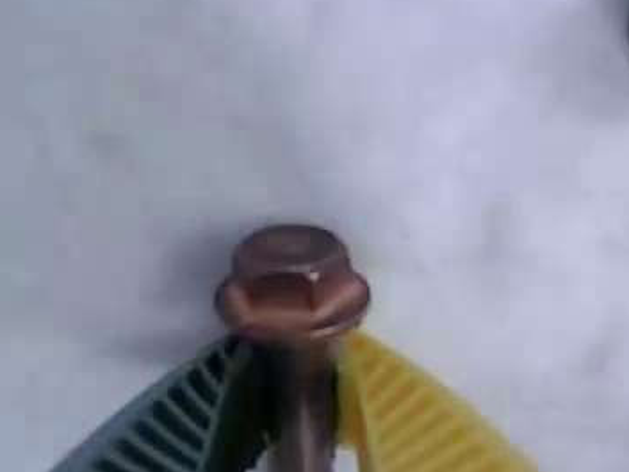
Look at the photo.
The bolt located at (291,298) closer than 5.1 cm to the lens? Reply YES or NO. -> NO
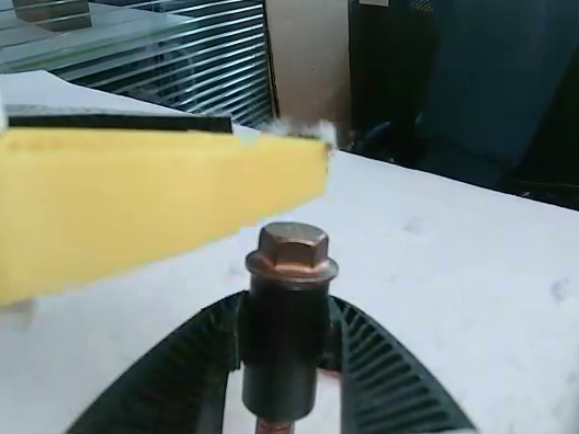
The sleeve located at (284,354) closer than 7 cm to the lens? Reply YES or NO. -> NO
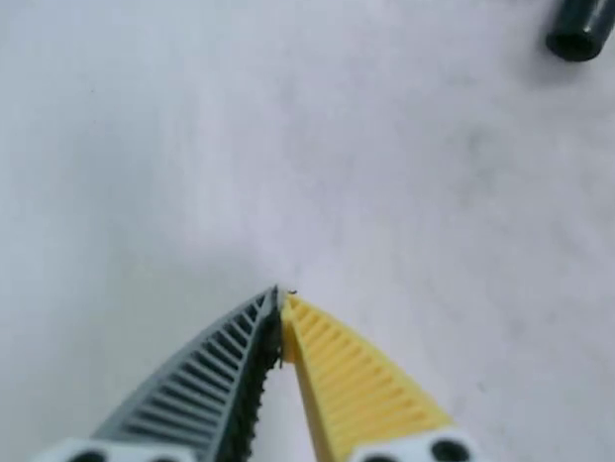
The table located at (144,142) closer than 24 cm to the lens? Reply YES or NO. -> YES
